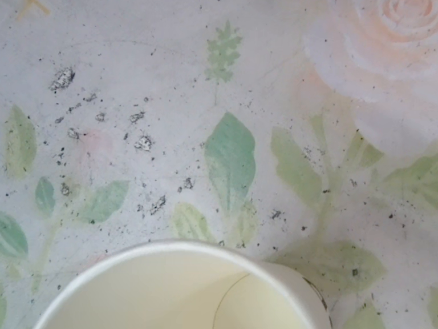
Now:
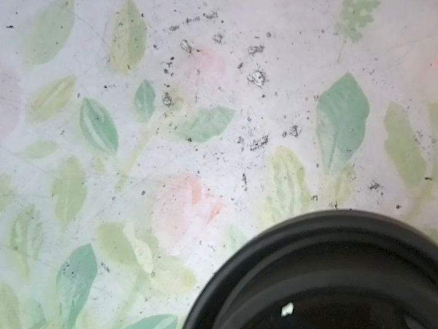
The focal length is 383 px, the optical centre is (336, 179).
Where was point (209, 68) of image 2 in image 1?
[98, 147]
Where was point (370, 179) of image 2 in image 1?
[271, 208]
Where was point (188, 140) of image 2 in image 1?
[91, 222]
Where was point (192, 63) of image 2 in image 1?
[81, 148]
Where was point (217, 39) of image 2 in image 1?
[100, 118]
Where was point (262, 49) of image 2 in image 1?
[142, 115]
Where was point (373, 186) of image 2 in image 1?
[275, 215]
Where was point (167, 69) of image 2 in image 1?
[60, 161]
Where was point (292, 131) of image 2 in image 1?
[187, 184]
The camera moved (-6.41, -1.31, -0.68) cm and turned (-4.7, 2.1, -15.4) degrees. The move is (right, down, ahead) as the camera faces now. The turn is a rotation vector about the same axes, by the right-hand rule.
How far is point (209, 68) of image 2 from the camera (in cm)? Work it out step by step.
Same point in image 1: (98, 147)
Lens distortion: small, but non-square pixels can throw off triangulation
Depth: about 23.0 cm
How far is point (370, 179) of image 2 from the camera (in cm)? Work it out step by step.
Same point in image 1: (271, 208)
Lens distortion: small
Corrected for the turn = (271, 208) rotated by (4.7, -2.1, 15.4) degrees = (255, 157)
Shift in x = 255 - 370 = -115 px
Pixels from centre = 255 - 336 = -81 px
Depth = (focal length * move right - pixels from centre * move ahead) / shift = (383 * (-6.41) - (-81) * (-0.68)) / (-115) = (-2455.03 - 55.08) / (-115) = -2510.11 / (-115) = 21.8 cm
